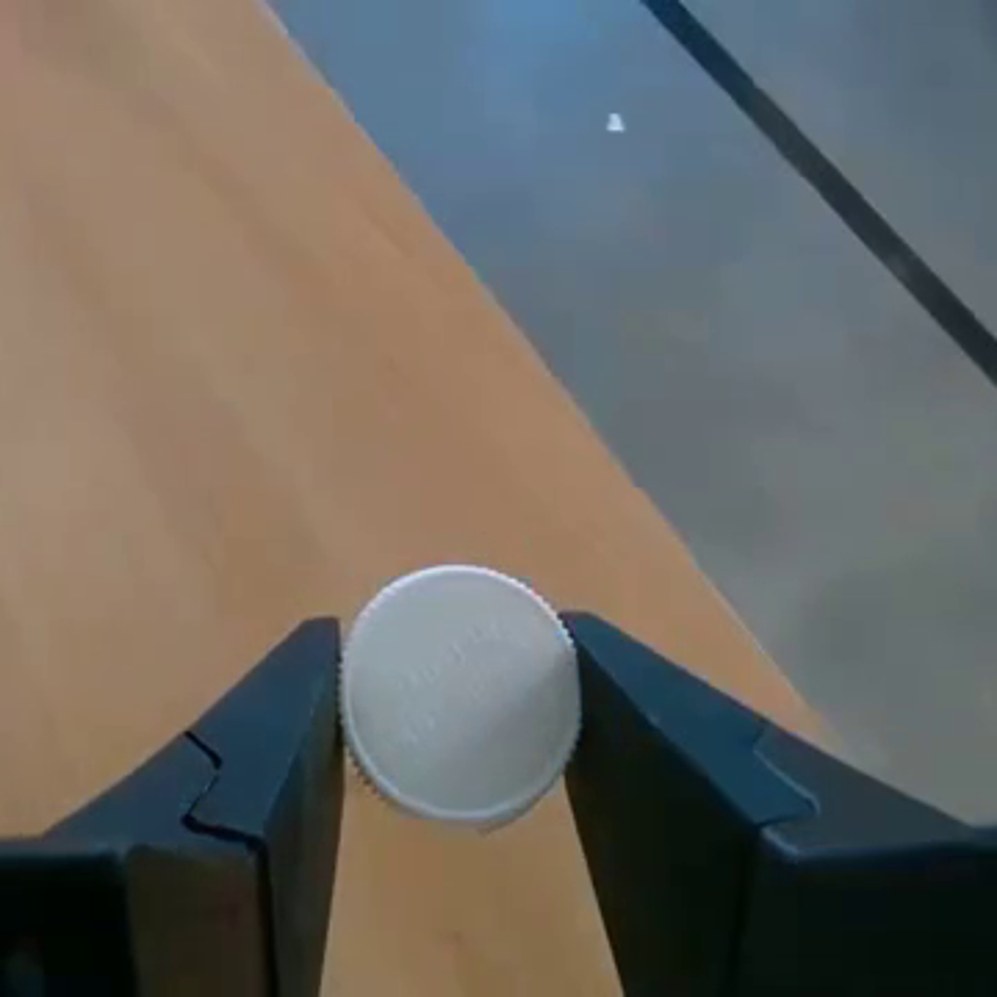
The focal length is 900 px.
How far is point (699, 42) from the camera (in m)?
1.517
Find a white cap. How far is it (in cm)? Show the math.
Pixel: (461, 696)
Endpoints: (459, 566), (459, 821)
Size in the image = 821 - 566 = 255 px
Real size ≈ 2.5 cm
Distance = focal length * real size / size in the image = 900 * 2.5 / 255 = 8.8 cm
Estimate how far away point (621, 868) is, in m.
0.082
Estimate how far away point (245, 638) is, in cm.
15.6
